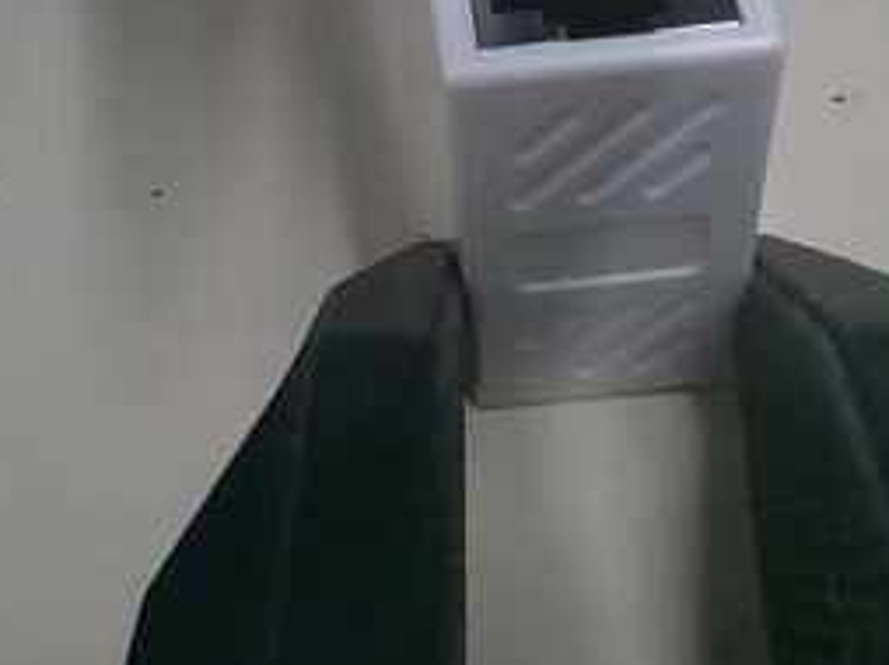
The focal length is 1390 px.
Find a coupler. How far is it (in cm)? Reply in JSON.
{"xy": [607, 124], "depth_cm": 8.4}
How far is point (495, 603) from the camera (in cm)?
9.2
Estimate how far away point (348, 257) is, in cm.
11.2
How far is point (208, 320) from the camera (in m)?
0.109
